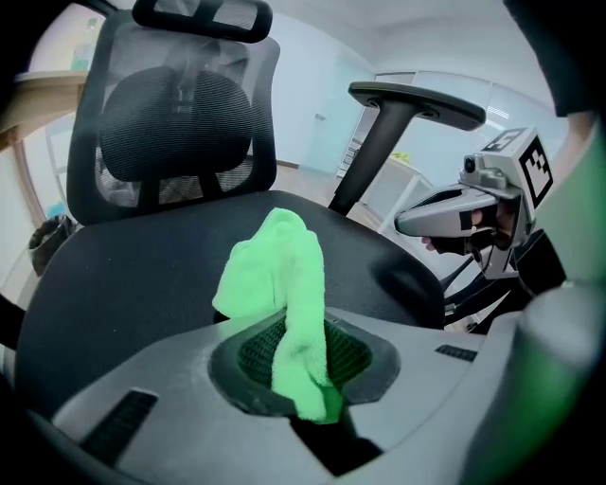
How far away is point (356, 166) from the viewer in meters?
0.248

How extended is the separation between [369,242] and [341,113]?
9.890 feet

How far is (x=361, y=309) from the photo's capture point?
11.8cm

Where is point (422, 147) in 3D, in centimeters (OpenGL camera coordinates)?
(156.3, 123.7, -135.5)

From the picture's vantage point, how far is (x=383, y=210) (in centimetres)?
198.8

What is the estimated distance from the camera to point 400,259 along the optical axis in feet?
0.614

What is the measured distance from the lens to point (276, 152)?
2201mm

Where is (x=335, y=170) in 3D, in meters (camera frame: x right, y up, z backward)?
(0.668, 1.481, -2.806)

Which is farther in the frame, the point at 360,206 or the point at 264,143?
the point at 360,206

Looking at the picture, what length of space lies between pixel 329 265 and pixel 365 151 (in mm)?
224

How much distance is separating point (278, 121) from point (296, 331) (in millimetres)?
2662

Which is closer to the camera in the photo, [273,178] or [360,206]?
[273,178]

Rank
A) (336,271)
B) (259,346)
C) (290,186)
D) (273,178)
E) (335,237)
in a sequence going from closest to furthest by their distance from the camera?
(259,346), (336,271), (335,237), (273,178), (290,186)

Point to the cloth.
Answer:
(279, 284)

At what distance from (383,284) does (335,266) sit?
58mm

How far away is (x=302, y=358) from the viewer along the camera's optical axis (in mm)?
86

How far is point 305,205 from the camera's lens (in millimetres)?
284

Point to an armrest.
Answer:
(416,99)

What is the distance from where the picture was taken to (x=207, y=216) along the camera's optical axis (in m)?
0.196
